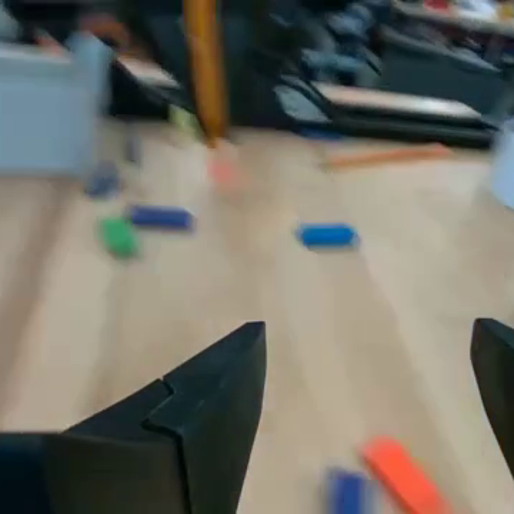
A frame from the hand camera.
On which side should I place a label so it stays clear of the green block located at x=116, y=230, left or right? right
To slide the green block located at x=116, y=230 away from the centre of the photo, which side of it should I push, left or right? right
